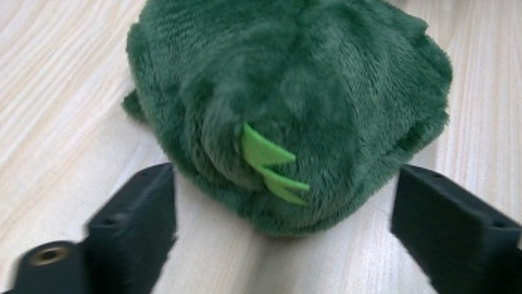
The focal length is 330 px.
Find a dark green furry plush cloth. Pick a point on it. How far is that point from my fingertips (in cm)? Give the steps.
Where the fingertips would meet: at (284, 185), depth ≈ 11.4 cm
Dark green furry plush cloth: at (293, 76), depth ≈ 12.0 cm
Ahead = object depth - fingertip depth = 12.0 - 11.4 = 0.6 cm
Right of the fingertips ≈ 0.4 cm
Down from the fingertips ≈ -4.0 cm
Total distance = sqrt(ahead^2 + right^2 + down^2) = sqrt(0.6^2 + 0.4^2 + (-4.0)^2) = 4.1 cm
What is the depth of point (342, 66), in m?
0.126
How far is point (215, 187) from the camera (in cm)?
15.0
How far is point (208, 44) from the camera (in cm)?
13.7
